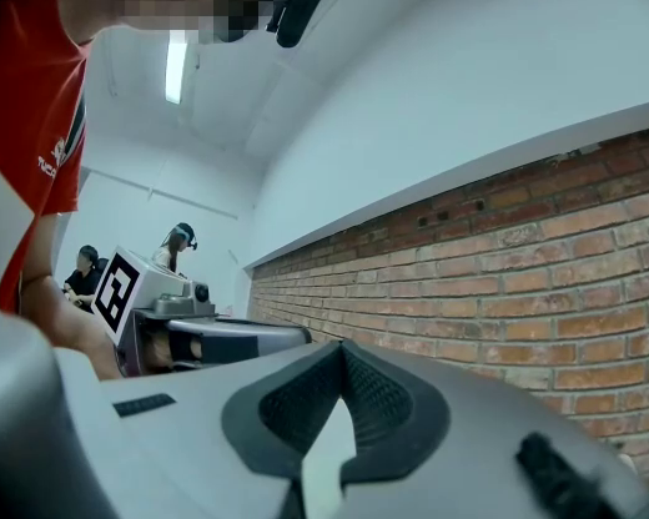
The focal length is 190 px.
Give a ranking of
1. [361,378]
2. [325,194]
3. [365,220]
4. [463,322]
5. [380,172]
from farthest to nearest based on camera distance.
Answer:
[325,194], [365,220], [380,172], [463,322], [361,378]

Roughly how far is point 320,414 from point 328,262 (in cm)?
95.4

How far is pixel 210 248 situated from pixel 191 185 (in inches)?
37.79

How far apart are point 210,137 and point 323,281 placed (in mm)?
3029

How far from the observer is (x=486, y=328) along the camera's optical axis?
370mm

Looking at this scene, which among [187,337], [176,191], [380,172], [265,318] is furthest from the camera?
[176,191]

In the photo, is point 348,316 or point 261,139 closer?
point 348,316

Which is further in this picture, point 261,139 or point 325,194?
point 261,139

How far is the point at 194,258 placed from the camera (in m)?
2.236

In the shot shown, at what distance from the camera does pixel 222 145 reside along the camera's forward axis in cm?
254.1

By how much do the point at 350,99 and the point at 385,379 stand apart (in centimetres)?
148.0

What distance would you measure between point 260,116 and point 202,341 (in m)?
2.760

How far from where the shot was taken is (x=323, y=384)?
0.085 m

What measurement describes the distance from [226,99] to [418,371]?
117.34 inches

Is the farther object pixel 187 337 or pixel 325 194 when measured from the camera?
pixel 325 194

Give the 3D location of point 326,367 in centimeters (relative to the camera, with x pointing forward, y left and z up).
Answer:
(8.9, 0.0, -5.5)

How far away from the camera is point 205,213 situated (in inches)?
93.26

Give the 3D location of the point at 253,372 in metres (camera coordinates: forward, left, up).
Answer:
(0.068, 0.028, -0.045)

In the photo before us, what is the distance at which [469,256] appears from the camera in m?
0.447

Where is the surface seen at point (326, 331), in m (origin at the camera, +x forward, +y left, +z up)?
(0.915, -0.007, -0.359)

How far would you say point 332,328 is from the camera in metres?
0.881

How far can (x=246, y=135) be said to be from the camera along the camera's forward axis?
2.391m

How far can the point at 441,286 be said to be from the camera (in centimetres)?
50.3
